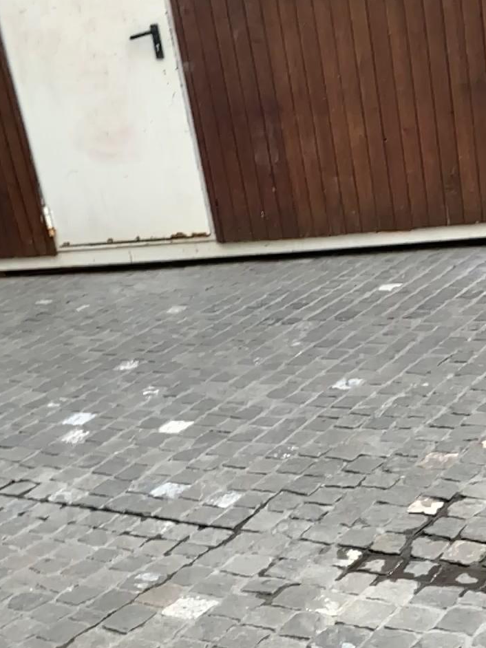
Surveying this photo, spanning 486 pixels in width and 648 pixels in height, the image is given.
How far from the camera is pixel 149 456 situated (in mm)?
3581

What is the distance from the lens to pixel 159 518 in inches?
121

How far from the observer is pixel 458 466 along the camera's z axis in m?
3.06

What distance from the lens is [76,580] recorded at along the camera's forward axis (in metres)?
2.78

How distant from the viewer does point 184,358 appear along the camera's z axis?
4.53 m

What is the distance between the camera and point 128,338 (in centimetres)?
494

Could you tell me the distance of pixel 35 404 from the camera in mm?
4301

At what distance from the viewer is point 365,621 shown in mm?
2347

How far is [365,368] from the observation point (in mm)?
4012
